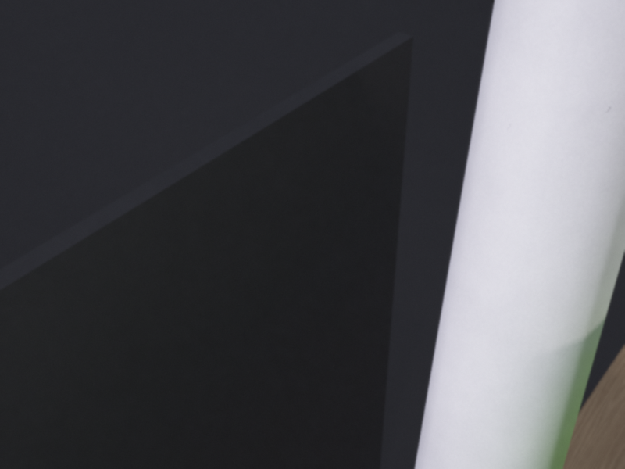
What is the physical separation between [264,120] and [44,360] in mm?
300

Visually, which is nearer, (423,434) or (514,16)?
(514,16)

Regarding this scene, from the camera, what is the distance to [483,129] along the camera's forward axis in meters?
0.232

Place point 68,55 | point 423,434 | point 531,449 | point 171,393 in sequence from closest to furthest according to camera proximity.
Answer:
point 531,449 → point 423,434 → point 171,393 → point 68,55

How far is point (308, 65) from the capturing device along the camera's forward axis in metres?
2.809

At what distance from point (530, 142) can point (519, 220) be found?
2.2 cm

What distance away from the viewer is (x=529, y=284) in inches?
9.27

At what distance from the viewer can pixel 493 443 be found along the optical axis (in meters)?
0.264

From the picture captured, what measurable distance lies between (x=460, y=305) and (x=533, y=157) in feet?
0.180

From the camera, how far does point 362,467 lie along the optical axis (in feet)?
4.470

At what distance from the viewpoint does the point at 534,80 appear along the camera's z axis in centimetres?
21.3

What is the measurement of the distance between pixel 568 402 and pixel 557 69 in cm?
10.5

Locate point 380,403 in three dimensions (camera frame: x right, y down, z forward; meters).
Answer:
(0.106, 0.261, 1.325)

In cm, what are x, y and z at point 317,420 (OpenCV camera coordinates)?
(0.7, 25.1, 115.6)

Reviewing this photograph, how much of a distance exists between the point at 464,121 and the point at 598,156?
2.346 meters

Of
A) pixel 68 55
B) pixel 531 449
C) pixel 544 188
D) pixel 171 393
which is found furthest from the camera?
pixel 68 55

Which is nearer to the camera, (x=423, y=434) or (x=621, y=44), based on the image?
(x=621, y=44)

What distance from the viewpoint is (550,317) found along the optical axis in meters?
0.240

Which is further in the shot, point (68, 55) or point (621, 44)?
point (68, 55)

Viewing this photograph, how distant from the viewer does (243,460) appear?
1024mm

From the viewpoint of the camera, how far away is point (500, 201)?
23.1 centimetres

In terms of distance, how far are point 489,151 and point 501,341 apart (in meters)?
0.056

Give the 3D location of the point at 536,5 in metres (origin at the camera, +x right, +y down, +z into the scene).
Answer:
(0.054, -0.055, 0.206)
